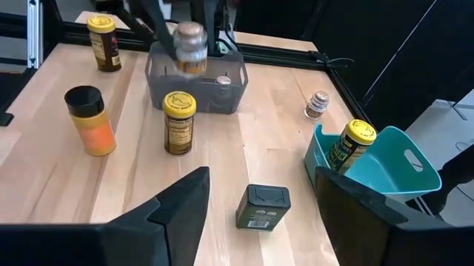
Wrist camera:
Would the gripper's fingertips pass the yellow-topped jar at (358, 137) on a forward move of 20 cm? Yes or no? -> no
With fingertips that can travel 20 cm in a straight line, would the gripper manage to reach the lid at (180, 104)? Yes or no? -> no
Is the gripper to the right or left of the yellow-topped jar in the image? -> left
